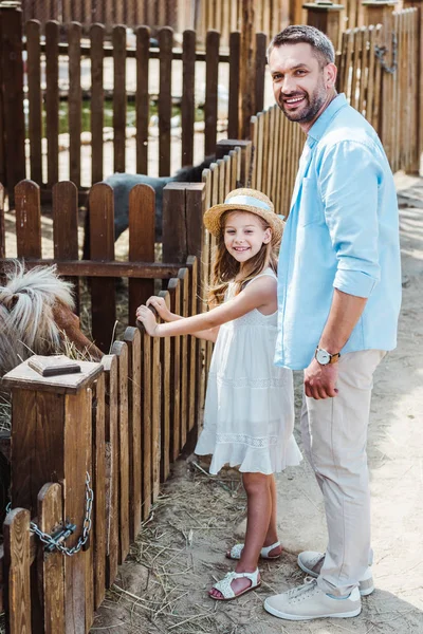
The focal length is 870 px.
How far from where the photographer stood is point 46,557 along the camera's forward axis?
7.64 feet

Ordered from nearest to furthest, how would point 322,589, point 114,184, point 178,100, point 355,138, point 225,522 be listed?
point 355,138 < point 322,589 < point 225,522 < point 114,184 < point 178,100

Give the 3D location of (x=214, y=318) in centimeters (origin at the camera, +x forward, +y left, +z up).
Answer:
(315, -1, -1)

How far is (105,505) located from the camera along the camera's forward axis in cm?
287

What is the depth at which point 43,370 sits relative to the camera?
233 cm

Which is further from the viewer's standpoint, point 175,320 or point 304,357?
point 175,320

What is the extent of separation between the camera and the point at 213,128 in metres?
8.34

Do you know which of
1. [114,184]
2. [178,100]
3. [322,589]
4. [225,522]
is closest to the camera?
[322,589]

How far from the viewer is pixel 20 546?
2.17 metres

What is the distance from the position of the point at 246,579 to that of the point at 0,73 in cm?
667

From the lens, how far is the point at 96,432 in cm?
267

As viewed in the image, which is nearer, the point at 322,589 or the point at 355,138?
the point at 355,138

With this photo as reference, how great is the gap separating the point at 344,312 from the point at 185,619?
1.28m

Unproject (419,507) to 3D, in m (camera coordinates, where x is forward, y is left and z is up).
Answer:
(3.80, -0.91, -0.84)

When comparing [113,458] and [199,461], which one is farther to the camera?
[199,461]

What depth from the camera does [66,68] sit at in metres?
17.0

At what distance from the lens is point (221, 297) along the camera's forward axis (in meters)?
3.43

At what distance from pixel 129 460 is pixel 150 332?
477mm

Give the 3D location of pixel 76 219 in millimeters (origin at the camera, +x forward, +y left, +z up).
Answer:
(4246, 661, 480)

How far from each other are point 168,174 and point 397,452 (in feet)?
15.7

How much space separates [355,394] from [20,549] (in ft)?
3.95

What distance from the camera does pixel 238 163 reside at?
511cm

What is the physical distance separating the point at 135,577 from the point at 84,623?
0.62 metres
